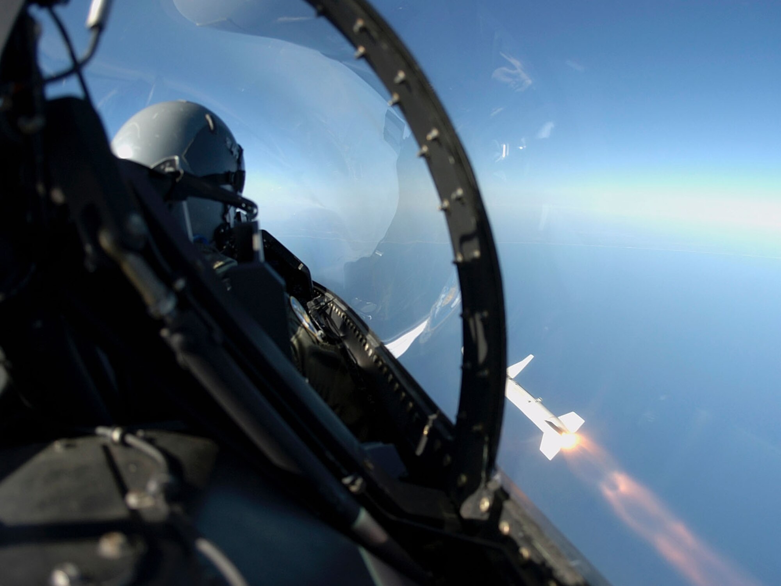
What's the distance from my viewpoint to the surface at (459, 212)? About 59.0 centimeters from the camera.
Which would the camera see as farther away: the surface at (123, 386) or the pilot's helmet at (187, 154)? It would be the pilot's helmet at (187, 154).
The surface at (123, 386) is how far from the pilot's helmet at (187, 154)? Roughly 66.6 centimeters in a straight line.
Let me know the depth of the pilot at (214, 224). Roughly 109.9 centimeters.
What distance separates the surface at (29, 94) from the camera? Somewhere near 44.2 centimeters.
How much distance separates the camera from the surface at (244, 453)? Close to 53.2 centimeters.
